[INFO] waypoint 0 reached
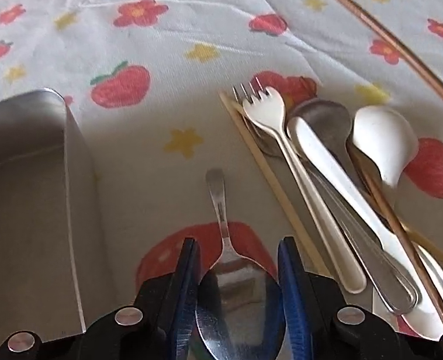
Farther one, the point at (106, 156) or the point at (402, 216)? point at (106, 156)
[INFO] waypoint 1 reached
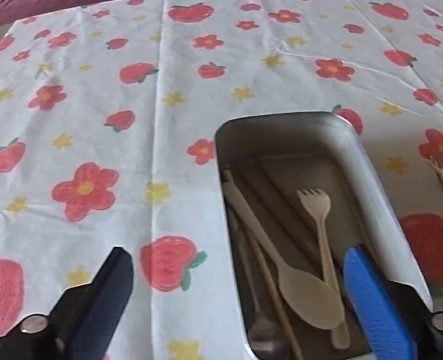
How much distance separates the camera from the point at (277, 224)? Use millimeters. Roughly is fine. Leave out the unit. 299
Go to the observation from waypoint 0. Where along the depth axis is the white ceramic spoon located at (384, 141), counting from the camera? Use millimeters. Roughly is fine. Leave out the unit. 204
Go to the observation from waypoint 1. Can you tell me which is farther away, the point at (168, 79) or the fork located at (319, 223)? point at (168, 79)
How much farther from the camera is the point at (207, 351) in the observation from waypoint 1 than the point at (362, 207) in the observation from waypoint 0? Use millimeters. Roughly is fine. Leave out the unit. 44
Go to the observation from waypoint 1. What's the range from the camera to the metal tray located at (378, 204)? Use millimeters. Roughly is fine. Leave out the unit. 259
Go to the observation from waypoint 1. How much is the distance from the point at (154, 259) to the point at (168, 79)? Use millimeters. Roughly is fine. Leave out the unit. 247
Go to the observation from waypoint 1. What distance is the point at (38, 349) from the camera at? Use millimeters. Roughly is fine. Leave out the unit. 69
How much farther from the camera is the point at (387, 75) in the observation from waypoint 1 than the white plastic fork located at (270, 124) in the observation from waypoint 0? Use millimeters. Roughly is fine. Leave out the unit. 229
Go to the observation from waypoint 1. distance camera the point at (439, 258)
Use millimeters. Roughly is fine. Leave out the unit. 267
